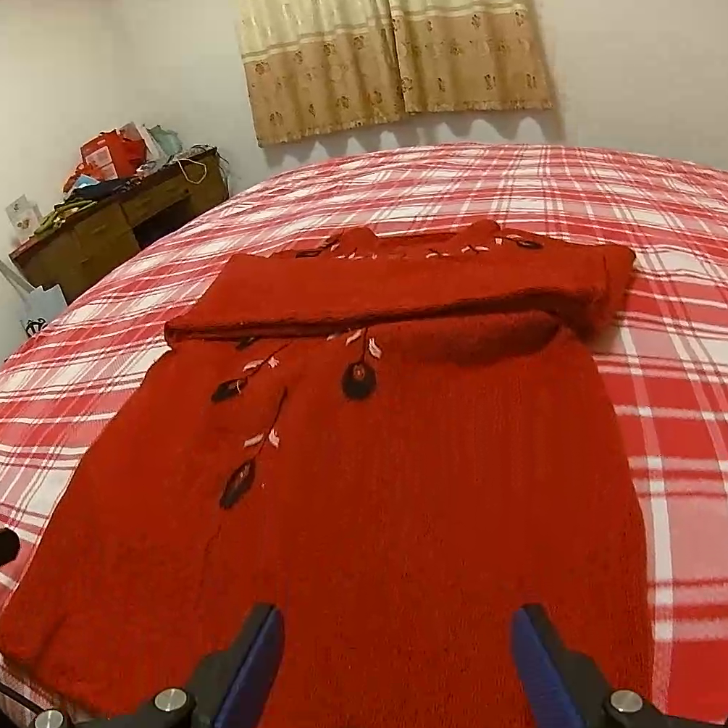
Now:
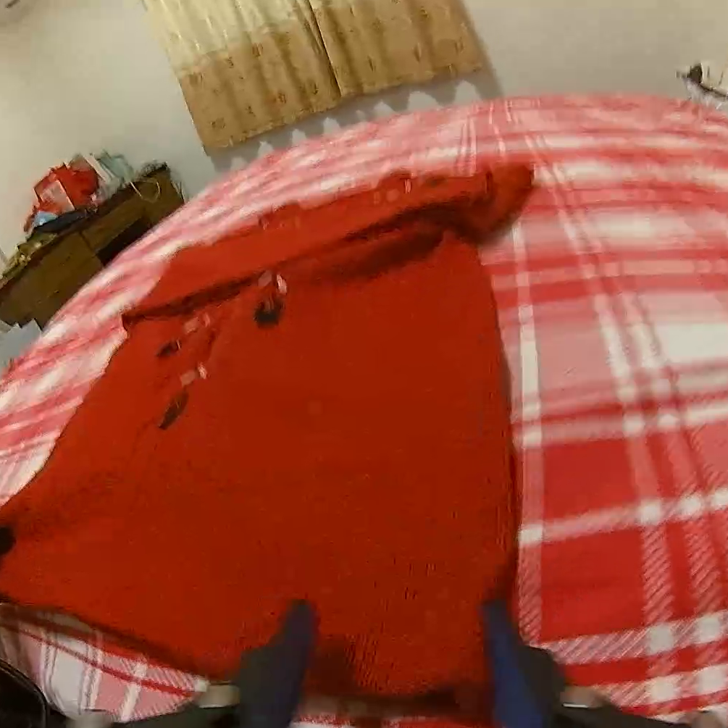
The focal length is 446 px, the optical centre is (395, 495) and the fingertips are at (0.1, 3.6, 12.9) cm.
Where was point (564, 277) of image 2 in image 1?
[682, 407]
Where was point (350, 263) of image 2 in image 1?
[454, 339]
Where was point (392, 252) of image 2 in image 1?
[503, 337]
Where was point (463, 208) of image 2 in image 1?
[587, 305]
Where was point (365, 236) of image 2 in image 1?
[475, 311]
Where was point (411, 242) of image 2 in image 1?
[523, 330]
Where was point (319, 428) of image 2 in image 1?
[414, 549]
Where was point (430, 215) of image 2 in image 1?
[548, 302]
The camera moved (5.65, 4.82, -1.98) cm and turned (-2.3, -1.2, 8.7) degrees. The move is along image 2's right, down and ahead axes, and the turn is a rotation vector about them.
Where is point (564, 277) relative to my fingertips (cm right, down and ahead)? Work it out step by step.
Same point in image 1: (682, 407)
Lens distortion: too large to triangulate
Depth: about 21.9 cm
Right of the camera: about 9.6 cm
Down from the camera: about -12.4 cm
Offset = (right, down, depth) - fingertips = (9.6, -12.4, 21.9) - (0.1, 3.6, 12.9) = (9.5, -16.0, 9.0) cm
Between the fingers? no
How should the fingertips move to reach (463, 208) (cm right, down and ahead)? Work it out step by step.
Same point in image 1: (587, 305)
Lens distortion: too large to triangulate
Depth: about 25.5 cm
Right of the camera: about 4.6 cm
Down from the camera: about -19.5 cm
Offset = (right, down, depth) - fingertips = (4.6, -19.5, 25.5) - (0.1, 3.6, 12.9) = (4.5, -23.1, 12.6) cm
Between the fingers? no
